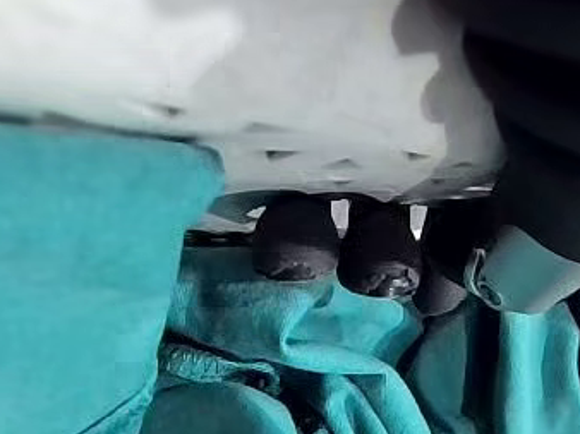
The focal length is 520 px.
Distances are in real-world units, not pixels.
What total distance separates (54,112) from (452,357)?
0.114m

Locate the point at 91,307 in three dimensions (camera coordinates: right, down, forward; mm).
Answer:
(-25, 12, 75)

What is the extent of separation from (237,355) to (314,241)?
0.138ft

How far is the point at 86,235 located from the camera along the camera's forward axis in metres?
0.070

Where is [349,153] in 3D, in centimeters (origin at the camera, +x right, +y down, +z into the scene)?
(0.9, -0.9, 7.5)

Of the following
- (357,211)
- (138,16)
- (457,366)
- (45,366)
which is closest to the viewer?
(138,16)

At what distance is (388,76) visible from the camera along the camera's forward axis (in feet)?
0.209

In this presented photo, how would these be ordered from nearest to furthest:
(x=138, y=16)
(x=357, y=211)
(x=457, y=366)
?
(x=138, y=16)
(x=357, y=211)
(x=457, y=366)

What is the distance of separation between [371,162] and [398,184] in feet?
0.037

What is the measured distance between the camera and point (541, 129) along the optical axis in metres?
0.057

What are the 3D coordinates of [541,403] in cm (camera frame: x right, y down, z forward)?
(6.8, 5.1, 12.8)

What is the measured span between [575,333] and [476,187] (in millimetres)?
70

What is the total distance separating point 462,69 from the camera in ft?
0.210

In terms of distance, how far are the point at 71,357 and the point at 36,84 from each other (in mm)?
37

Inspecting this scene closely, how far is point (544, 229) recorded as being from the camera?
7.2cm

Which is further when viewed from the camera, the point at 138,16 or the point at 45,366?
the point at 45,366

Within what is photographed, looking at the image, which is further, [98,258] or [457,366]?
[457,366]

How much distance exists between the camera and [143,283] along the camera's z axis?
7.6cm

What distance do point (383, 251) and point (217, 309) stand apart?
0.043 m

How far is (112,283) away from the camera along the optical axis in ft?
0.244

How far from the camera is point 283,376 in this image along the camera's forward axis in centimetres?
12.7

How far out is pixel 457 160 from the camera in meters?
0.077

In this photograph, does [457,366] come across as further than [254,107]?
Yes
